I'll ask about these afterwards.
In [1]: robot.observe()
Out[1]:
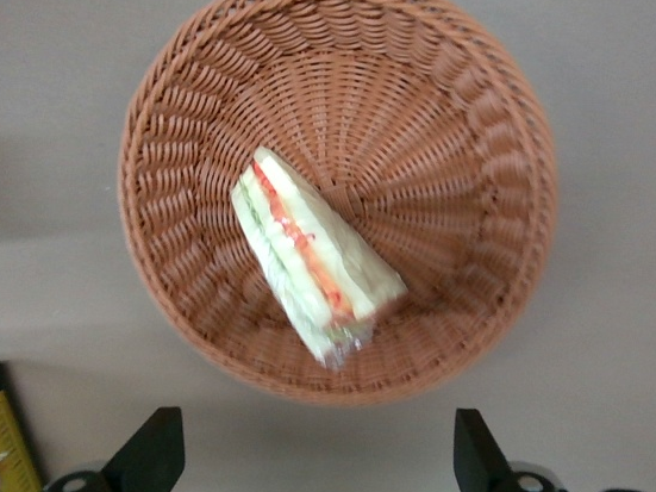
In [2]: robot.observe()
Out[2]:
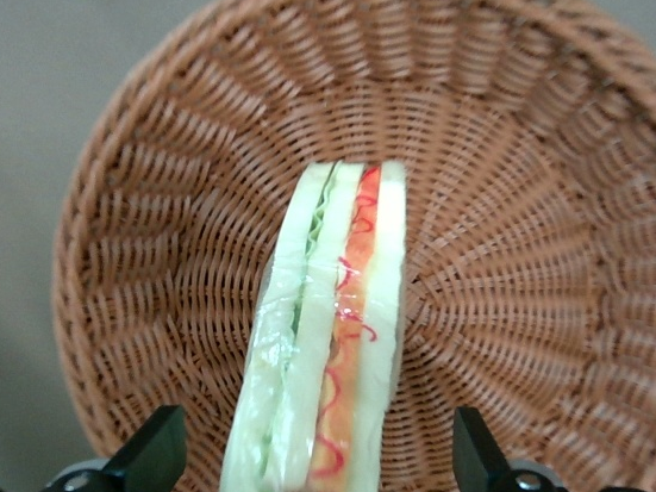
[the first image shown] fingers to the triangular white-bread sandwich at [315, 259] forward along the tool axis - 5 in
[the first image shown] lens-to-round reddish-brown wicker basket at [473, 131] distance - 13 in
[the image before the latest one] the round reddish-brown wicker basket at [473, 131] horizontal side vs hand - right
